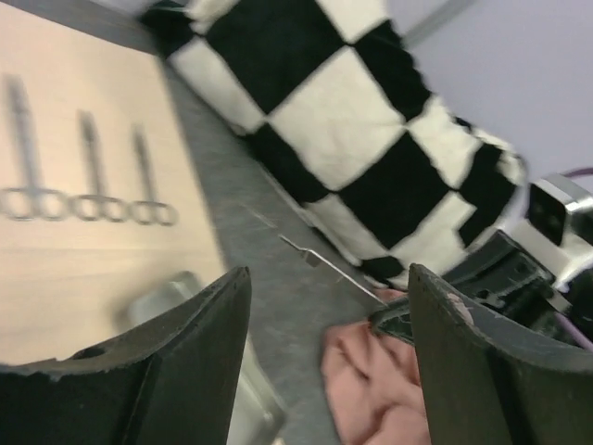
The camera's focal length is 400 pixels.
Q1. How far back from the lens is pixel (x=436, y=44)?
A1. 84.6cm

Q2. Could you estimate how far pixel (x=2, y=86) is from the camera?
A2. 39.9cm

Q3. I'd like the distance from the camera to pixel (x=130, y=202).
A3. 44.4cm

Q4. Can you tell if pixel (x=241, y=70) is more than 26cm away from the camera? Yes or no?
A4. yes

